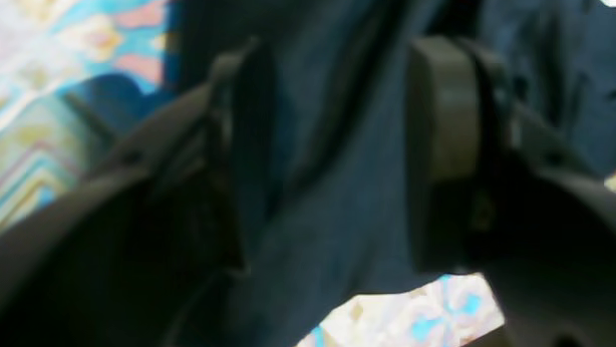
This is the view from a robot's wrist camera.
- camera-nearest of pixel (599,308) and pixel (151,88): pixel (599,308)
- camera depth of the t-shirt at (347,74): 7.1 in
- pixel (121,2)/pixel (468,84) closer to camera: pixel (468,84)
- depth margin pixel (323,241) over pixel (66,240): 4.4 in
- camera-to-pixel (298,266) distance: 6.9 in
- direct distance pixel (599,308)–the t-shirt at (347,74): 4.9 in
